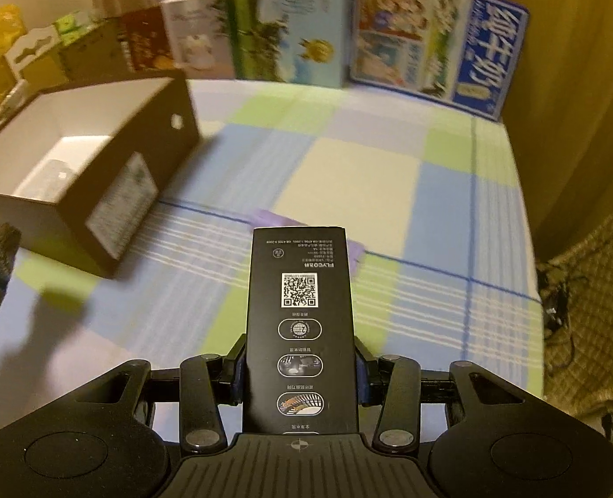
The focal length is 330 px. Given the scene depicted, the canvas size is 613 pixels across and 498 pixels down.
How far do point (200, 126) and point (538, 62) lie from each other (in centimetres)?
63.7

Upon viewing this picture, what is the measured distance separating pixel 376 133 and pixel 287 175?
156mm

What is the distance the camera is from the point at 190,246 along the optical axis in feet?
1.099

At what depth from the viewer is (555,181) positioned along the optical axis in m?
0.625

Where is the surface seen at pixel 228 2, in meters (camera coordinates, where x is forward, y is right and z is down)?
(0.435, -0.129, -0.421)

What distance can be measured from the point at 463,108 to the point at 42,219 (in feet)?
2.067

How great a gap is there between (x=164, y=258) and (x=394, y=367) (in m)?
0.297

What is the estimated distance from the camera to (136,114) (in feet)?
0.955

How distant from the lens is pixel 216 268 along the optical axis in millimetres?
318

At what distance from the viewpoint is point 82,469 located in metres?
0.038

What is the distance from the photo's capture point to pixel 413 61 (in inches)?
18.72

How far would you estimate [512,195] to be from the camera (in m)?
0.382

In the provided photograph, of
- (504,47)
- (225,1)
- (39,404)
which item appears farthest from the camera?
(225,1)

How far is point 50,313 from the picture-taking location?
279mm

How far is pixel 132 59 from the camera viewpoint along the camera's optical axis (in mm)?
552

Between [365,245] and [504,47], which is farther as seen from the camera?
[504,47]

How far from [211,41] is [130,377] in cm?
61.5

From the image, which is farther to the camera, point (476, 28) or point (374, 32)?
point (374, 32)

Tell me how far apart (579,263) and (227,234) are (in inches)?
31.30

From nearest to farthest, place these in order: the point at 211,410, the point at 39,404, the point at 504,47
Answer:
the point at 211,410
the point at 39,404
the point at 504,47

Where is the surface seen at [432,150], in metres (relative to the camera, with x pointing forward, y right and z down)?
(0.432, 0.179, -0.141)

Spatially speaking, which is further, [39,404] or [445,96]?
[445,96]

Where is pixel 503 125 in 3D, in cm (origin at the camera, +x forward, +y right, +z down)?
(49.1, 35.6, -22.8)
